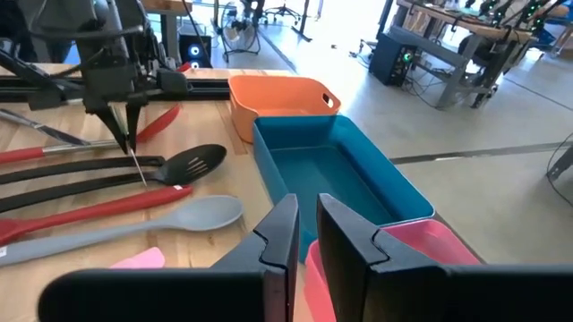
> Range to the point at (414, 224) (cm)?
34.7 cm
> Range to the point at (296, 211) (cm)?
9.0 cm
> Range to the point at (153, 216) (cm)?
36.9 cm
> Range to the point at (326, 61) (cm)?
381.0 cm
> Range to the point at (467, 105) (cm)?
335.8 cm
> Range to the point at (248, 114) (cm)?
49.7 cm
